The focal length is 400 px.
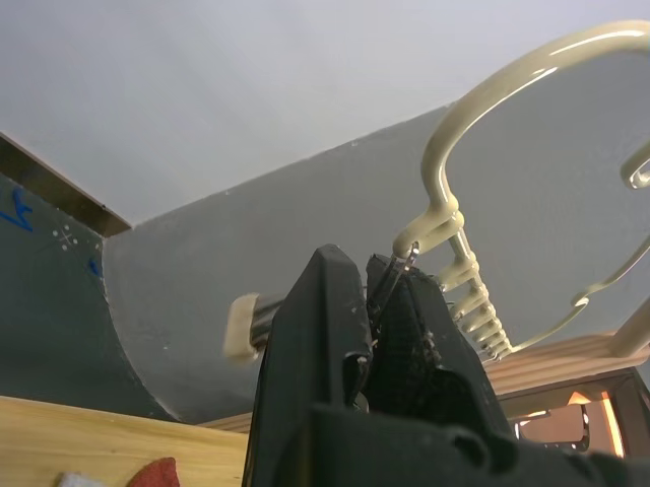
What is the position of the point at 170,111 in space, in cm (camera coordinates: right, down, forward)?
(-28.0, -24.2, 74.0)

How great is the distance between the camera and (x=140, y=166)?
83.4cm

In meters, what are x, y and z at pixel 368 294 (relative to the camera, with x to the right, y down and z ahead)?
(0.010, 0.012, 0.088)

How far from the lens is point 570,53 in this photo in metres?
0.07

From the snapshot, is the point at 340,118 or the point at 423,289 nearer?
the point at 423,289

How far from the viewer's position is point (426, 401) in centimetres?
6.5

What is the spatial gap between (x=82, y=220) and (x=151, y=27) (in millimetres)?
523

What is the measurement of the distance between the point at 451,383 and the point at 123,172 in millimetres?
912

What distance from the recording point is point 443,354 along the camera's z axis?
0.07 m

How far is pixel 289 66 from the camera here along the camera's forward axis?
0.71 metres

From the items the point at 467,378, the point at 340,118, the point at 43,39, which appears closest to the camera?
the point at 467,378

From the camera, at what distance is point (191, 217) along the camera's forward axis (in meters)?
0.91

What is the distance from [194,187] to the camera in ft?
2.96

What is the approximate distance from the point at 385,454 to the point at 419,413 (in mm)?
21

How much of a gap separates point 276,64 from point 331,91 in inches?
5.07

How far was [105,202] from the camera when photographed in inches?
35.17

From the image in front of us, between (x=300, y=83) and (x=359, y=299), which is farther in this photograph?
(x=300, y=83)

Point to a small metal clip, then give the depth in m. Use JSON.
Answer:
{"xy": [410, 257], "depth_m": 0.089}
